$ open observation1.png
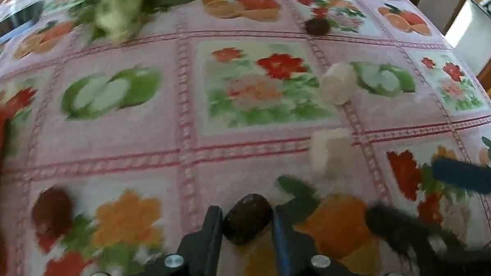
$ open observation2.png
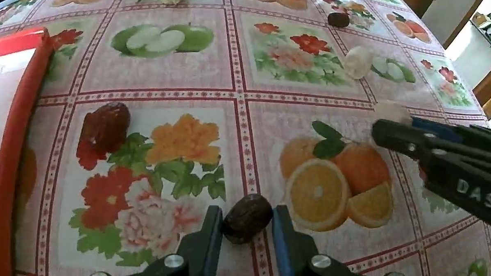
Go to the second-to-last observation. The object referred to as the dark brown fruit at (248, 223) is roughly 0.027 meters long.
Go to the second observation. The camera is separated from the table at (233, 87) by 0.175 meters.
